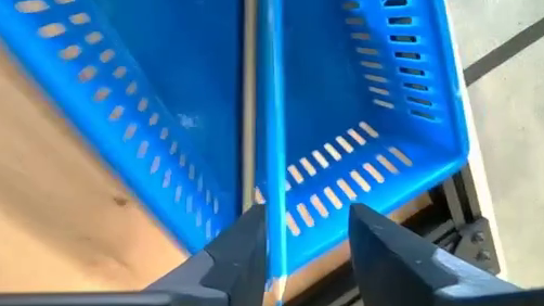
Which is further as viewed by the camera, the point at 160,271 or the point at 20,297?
the point at 160,271

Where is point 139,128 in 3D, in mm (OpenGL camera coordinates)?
(-51, 9, -135)

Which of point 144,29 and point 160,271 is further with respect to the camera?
point 160,271

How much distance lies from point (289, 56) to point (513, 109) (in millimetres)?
1468

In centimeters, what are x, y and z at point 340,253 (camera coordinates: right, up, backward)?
(4.1, -6.0, -20.8)

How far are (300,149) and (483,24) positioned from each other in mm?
1218

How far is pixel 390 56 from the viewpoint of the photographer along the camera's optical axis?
0.15m

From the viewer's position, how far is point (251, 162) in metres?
0.17

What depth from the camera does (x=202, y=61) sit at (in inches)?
6.02

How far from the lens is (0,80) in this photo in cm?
13.4

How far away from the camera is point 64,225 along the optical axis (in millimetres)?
162

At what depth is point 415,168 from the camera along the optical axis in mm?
163

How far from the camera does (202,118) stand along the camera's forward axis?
0.16 m

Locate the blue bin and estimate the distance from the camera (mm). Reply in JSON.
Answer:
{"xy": [197, 103], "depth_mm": 159}

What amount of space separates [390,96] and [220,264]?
0.434 ft

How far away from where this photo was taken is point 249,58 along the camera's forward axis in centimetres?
15.4

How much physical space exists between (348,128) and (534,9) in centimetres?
136.6

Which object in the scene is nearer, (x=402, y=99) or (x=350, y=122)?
(x=402, y=99)

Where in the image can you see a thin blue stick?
[272,125]
